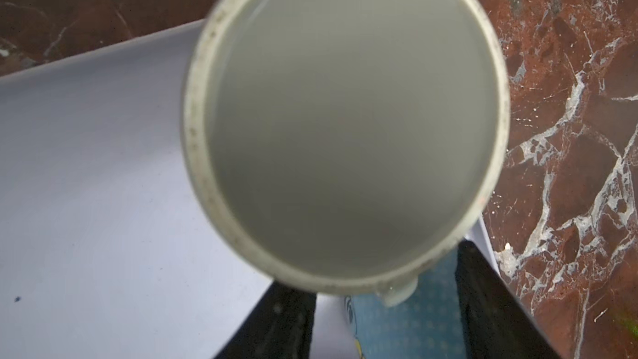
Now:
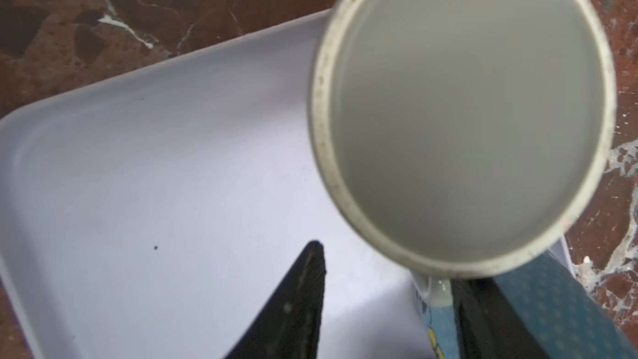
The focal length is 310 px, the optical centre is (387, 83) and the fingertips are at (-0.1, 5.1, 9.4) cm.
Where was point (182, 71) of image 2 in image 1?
[48, 82]
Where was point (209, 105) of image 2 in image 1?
[89, 120]
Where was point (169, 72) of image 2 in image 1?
[30, 84]
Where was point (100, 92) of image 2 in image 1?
out of view
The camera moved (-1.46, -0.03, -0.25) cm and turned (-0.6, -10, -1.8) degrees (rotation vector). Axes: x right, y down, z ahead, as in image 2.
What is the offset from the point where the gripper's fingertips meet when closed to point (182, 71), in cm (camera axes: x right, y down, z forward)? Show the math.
Same point in image 1: (48, 82)
Lens distortion: small
With the camera's turn undone = (48, 82) rotated by (0.6, 10, 1.8) degrees = (149, 71)
Parallax in x = 149 - 182 = -33 px
Pixels from centre = 149 - 387 = -238 px
Depth = (focal length * move right - pixels from centre * move ahead) / parallax = (310 * (-1.46) - (-238) * (-0.25)) / (-33) = (-452.6 - 59.5) / (-33) = -512.1 / (-33) = 15.5 cm
Right of the camera = (x - centre x) * depth / focal length = (182 - 387) * 15.5 / 310 = -10.2 cm
Down from the camera = (y - centre y) * depth / focal length = (71 - 83) * 15.5 / 310 = -0.6 cm
From the fingertips = (right, down, depth) - fingertips = (-10.2, -0.6, 15.5) - (-0.1, 5.1, 9.4) = (-10.1, -5.7, 6.1) cm
Between the fingers? no
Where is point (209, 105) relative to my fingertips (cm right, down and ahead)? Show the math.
Same point in image 1: (89, 120)
Lens distortion: small
With the camera's turn undone = (89, 120) rotated by (0.6, 10, 1.8) degrees = (178, 105)
Parallax in x = 178 - 209 = -31 px
Pixels from centre = 178 - 387 = -209 px
Depth = (focal length * move right - pixels from centre * move ahead) / parallax = (310 * (-1.46) - (-209) * (-0.25)) / (-31) = (-452.6 - 52.25) / (-31) = -504.85 / (-31) = 16.3 cm
Right of the camera = (x - centre x) * depth / focal length = (209 - 387) * 16.3 / 310 = -9.4 cm
Down from the camera = (y - centre y) * depth / focal length = (105 - 83) * 16.3 / 310 = 1.2 cm
From the fingertips = (right, down, depth) - fingertips = (-9.4, 1.2, 16.3) - (-0.1, 5.1, 9.4) = (-9.3, -3.9, 6.9) cm
Between the fingers? no
